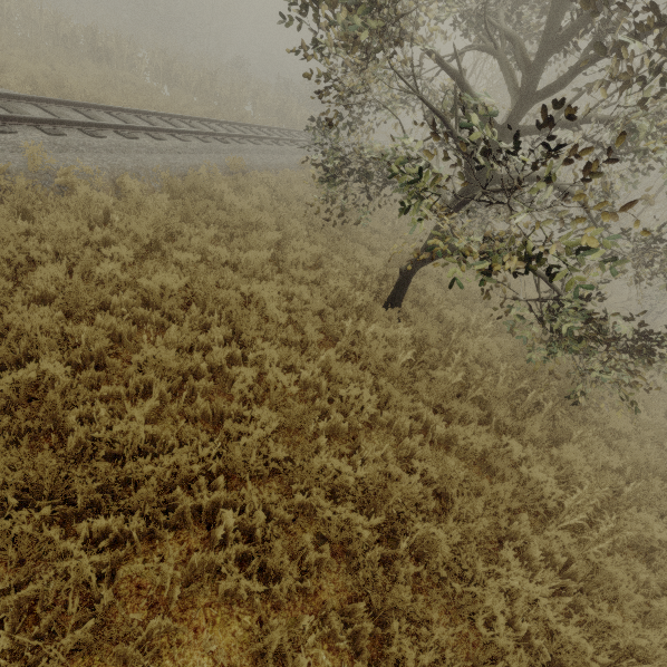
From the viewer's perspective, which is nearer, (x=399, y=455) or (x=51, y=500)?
(x=51, y=500)

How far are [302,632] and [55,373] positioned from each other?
12.4 feet

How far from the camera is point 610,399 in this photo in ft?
29.1

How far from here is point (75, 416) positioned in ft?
12.6

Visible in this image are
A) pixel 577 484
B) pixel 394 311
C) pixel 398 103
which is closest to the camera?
pixel 577 484

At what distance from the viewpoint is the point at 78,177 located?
774 cm

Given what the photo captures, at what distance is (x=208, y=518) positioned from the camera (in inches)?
148

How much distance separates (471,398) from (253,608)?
4778 millimetres

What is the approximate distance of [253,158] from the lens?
13.9 m

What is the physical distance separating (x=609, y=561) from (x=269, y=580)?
4.23 metres

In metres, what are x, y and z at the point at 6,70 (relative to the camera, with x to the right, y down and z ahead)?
(-10.45, -8.40, 11.46)

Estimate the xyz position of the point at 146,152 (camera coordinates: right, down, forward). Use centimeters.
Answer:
(-527, -512, 1009)

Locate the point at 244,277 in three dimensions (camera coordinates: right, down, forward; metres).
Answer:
(-1.89, -1.21, 7.65)

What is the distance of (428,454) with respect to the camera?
16.9ft

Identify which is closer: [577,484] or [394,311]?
[577,484]

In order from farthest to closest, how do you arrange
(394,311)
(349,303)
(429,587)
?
(394,311)
(349,303)
(429,587)

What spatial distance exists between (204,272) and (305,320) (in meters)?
2.05

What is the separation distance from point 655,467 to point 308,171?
14979 mm

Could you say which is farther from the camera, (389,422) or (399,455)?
(389,422)

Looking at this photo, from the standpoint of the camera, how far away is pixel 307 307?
7226mm

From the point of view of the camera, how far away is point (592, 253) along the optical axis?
3018mm

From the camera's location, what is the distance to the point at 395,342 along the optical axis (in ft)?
24.0
